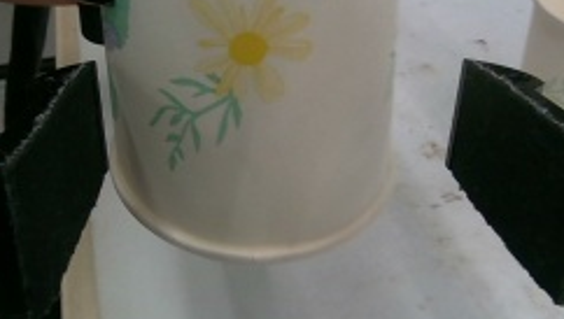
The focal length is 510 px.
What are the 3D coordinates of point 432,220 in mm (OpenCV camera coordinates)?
(66, 27, 234)

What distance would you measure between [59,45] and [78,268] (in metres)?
0.20

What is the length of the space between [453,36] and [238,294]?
23.8 centimetres

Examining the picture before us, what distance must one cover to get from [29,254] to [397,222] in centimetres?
18.3

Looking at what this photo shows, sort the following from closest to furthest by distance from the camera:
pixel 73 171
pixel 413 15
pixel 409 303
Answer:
pixel 73 171, pixel 409 303, pixel 413 15

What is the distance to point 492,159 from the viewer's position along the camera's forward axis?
0.337ft

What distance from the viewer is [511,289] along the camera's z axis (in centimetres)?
21.0

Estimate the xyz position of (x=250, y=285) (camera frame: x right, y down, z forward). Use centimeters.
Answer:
(-1.3, 5.1, 21.0)

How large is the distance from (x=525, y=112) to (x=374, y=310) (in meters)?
0.13

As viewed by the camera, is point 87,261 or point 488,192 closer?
point 488,192

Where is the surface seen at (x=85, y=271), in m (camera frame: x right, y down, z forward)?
(-0.085, 0.048, 0.214)

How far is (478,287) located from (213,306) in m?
0.10

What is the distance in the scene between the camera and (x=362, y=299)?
20.7 cm

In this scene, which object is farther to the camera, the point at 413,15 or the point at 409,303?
the point at 413,15

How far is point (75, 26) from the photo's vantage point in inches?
14.26

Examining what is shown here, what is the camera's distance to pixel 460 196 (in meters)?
0.24

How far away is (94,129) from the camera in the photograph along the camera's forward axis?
0.346ft

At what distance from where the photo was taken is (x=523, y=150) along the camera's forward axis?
0.09 metres

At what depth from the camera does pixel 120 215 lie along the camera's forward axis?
0.24 metres

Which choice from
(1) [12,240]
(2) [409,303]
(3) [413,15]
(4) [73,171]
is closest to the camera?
(1) [12,240]

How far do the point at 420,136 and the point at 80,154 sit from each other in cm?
21.2

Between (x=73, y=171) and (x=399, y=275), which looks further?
(x=399, y=275)

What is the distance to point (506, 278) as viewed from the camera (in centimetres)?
21.4
